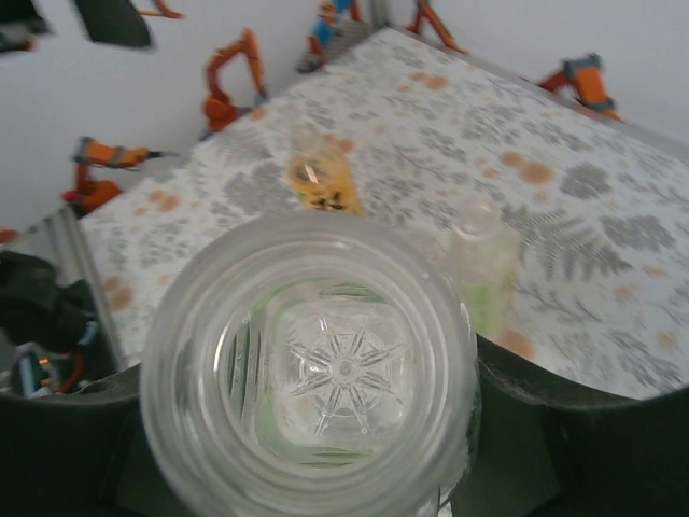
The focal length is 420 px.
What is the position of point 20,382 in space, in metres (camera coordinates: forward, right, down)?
(0.571, -0.444, 0.172)

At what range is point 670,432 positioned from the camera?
4.2 centimetres

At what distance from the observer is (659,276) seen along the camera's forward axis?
0.443 m

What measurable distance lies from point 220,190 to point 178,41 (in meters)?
0.277

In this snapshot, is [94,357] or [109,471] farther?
[94,357]

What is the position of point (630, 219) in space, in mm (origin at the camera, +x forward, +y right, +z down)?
(488, 330, -44)

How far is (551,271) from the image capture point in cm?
47.5

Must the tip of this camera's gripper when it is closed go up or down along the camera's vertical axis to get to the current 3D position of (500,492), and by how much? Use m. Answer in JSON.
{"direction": "down", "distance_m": 0.025}

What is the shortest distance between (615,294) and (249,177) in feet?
1.772

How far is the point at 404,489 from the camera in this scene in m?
0.076

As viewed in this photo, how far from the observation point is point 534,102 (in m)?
0.637

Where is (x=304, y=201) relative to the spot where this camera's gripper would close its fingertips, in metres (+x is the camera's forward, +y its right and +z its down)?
(0.275, -0.041, -0.074)

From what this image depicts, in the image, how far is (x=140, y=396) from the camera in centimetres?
6.8

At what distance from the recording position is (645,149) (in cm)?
53.9

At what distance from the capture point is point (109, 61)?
686 mm

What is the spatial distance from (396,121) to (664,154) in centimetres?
36.9

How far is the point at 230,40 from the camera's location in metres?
0.775

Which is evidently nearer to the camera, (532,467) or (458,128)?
(532,467)

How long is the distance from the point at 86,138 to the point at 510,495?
85.7 cm

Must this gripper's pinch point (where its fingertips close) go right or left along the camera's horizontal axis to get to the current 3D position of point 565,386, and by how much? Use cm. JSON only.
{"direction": "right", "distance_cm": 4.2}

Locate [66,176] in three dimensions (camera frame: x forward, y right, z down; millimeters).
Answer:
(752, -503, -145)

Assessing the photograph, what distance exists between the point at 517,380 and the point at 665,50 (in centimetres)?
61.2

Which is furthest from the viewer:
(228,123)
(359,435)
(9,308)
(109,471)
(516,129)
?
(228,123)

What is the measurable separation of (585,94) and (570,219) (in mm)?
245

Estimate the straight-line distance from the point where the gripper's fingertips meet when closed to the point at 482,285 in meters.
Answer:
0.188

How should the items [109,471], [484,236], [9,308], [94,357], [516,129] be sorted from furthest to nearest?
[516,129] > [94,357] > [9,308] > [484,236] > [109,471]

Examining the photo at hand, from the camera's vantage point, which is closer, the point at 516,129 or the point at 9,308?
the point at 9,308
